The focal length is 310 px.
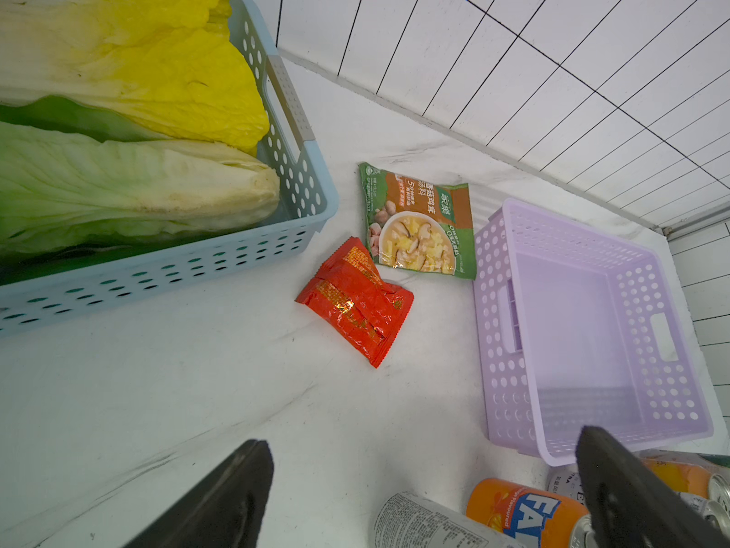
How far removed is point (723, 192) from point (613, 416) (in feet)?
1.746

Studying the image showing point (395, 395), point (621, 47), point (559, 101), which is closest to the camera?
point (395, 395)

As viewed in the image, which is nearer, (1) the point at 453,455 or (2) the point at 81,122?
(2) the point at 81,122

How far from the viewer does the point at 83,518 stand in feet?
0.697

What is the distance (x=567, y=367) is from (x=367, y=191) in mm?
353

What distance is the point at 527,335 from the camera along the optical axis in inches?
10.92

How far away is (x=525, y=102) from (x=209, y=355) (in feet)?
1.621

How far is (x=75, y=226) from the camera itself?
0.201 metres

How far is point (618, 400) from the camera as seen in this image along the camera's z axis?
41.4cm

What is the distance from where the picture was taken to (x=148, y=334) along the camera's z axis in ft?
0.829

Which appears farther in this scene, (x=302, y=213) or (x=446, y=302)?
(x=446, y=302)

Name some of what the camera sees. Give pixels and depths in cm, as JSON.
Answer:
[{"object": "light blue basket", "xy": [143, 280], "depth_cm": 22.6}, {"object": "green packet", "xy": [418, 223], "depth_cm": 36.1}, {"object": "red packet", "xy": [356, 299], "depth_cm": 29.4}]

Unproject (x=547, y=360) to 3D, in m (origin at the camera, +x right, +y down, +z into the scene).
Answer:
(0.248, 0.110, 0.388)

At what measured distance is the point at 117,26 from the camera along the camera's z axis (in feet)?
0.730

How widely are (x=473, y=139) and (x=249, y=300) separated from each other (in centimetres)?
42.0

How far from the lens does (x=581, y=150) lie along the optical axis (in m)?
0.491

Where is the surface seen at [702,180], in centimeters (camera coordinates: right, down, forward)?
(66.1, -17.3, 52.0)

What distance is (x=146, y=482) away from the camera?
22.6 cm
